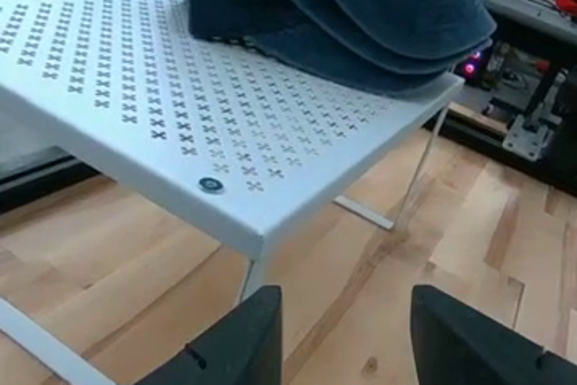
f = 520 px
What are the components, in inches, of the vector that starts at the fingertips and ends at the blue hat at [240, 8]? Use camera axes x right, y down, z forward.
=> (-1.8, -5.7, 8.2)
